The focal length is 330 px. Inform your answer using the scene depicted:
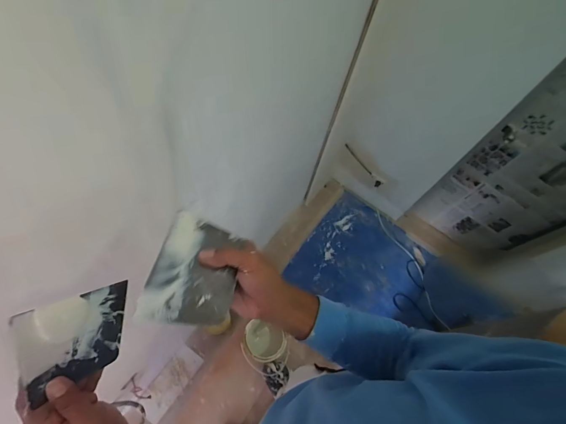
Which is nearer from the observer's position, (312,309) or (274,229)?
(312,309)

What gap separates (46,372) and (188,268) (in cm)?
16.7

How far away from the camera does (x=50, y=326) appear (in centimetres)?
33.2

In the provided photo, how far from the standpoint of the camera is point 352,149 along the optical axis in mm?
2306

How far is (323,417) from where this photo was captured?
1.195ft

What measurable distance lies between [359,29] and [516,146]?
3.407 feet

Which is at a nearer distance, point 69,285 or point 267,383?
point 69,285

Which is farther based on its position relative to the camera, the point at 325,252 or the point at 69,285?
the point at 325,252

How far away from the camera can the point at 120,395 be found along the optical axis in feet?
4.534

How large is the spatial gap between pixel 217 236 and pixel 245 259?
53 millimetres

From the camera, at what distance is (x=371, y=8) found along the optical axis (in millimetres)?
1141

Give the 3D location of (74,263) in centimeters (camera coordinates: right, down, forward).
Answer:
(-39.1, 9.6, 62.4)

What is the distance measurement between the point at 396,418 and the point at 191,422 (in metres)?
1.346

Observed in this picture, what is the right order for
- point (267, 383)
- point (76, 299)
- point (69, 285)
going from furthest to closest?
point (267, 383)
point (69, 285)
point (76, 299)

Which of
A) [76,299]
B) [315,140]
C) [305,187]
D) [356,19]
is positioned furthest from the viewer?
[305,187]

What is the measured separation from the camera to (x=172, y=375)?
2.017m

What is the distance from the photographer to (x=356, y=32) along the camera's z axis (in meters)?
1.241

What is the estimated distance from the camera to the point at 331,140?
7.691 feet

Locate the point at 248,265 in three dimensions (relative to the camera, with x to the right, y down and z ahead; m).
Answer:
(-0.041, 0.063, 0.391)

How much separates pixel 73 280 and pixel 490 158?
6.496 feet

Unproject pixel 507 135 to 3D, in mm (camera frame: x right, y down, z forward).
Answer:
(1083, -367, 1605)

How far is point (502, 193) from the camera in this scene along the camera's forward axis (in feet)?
6.260

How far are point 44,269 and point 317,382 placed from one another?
50.4 centimetres
